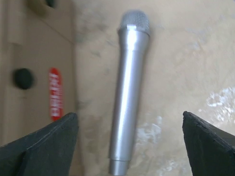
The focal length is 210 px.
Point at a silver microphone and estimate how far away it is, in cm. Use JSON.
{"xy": [128, 93], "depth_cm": 29.8}
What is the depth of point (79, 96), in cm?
34.5
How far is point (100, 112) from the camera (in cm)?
32.9
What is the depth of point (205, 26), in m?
0.309
